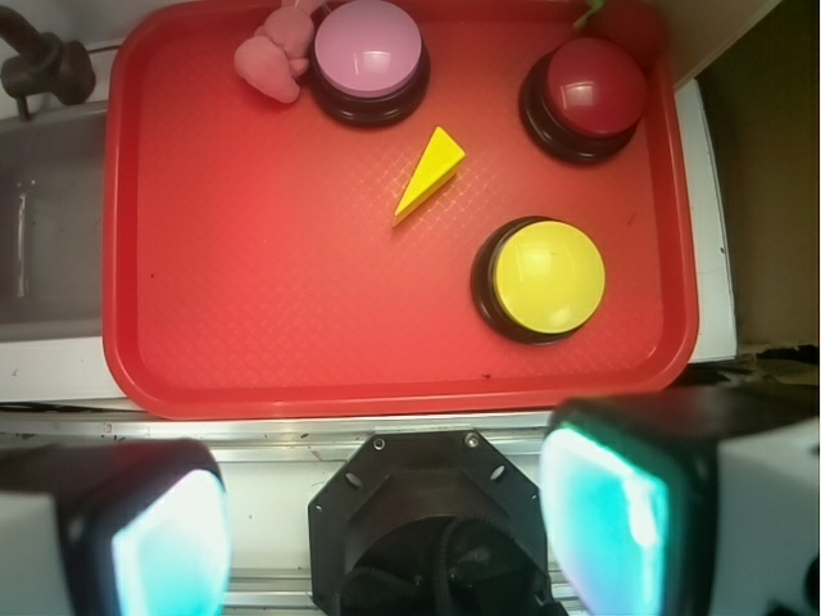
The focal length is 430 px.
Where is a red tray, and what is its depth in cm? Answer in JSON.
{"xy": [258, 295], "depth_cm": 29.4}
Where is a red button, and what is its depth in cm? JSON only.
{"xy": [595, 90], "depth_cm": 27.2}
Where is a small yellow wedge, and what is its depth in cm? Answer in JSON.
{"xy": [430, 173], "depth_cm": 26.9}
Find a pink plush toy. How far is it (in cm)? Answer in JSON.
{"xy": [271, 58], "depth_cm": 27.4}
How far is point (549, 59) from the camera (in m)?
0.28
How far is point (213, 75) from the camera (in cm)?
30.3
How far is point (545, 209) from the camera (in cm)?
30.1
